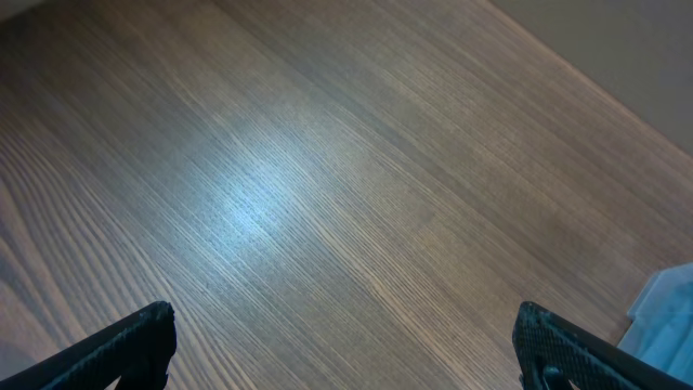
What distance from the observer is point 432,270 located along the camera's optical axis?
0.331 m

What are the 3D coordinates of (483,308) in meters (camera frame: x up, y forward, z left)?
(-0.104, 0.324, -0.125)

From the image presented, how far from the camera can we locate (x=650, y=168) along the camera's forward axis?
398 millimetres

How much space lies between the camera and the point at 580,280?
343mm

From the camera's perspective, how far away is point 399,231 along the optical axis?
341 millimetres

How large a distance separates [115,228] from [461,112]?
371 millimetres

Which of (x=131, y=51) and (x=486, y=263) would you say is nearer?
(x=486, y=263)

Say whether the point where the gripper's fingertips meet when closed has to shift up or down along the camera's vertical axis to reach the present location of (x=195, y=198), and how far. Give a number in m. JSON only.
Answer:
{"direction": "up", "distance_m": 0.031}

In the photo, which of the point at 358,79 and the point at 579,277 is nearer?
the point at 579,277

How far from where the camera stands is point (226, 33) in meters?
0.404

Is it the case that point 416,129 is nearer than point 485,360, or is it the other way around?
point 485,360

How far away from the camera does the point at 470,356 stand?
307mm

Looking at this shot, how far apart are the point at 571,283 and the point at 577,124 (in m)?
0.191

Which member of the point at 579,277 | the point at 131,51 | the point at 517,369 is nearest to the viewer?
the point at 517,369

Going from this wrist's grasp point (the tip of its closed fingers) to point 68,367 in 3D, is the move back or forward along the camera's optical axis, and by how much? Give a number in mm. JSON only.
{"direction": "back", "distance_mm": 34}

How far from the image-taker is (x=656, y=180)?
1.289 ft

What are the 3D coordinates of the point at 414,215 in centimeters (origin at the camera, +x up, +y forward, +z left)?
(-1.9, 34.9, -6.5)

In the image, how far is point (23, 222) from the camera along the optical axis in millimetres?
309

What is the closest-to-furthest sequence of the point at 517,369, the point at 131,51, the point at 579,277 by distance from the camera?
the point at 517,369
the point at 579,277
the point at 131,51

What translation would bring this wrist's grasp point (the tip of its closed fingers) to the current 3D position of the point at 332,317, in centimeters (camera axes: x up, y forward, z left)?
(-7.3, 21.2, 1.2)

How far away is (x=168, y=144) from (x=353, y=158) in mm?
186

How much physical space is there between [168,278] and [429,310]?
233mm

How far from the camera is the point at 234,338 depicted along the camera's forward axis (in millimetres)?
294

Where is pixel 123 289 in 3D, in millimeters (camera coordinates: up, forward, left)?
(-80, 298, 192)

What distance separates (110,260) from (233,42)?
0.262 m

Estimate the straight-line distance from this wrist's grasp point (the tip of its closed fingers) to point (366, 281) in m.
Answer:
0.231

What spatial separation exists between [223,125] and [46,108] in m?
0.175
